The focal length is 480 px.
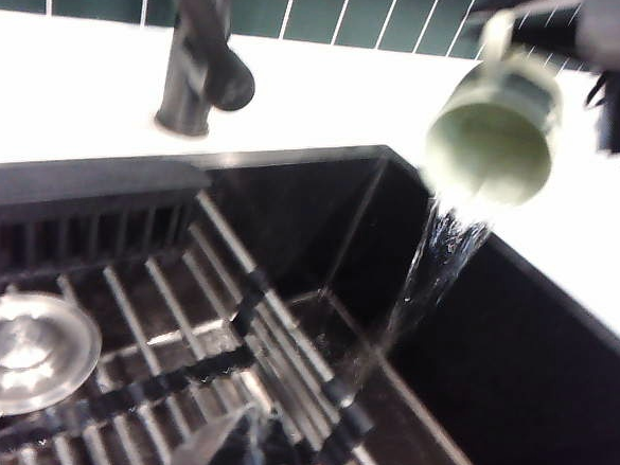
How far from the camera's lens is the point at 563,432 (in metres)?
0.424

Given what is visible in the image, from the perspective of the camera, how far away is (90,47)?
40.9 centimetres

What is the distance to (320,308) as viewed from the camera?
1.959ft

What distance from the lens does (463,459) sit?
1.626 feet

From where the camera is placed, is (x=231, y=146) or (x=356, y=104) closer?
(x=231, y=146)

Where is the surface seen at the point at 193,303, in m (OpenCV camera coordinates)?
(-0.092, 0.056, 0.380)

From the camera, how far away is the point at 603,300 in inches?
17.26

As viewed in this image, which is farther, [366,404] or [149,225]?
[366,404]

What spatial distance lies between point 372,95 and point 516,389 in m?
0.413

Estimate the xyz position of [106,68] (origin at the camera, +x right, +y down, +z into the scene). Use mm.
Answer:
(-180, -145, 428)

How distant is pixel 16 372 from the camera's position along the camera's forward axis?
0.895 feet

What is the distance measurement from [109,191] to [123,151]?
0.062m

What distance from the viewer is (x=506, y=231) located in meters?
0.478

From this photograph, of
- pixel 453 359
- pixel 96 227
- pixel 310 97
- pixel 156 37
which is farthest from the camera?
pixel 310 97

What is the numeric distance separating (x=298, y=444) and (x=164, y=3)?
0.383 m

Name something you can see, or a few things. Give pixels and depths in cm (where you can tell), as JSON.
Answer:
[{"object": "metal drain cover", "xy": [21, 347], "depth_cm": 28.1}, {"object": "barred rack", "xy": [227, 325], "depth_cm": 36.0}, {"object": "water", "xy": [428, 273]}, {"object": "mug", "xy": [492, 136]}]

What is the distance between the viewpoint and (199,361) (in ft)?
1.092

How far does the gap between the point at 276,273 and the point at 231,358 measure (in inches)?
8.30
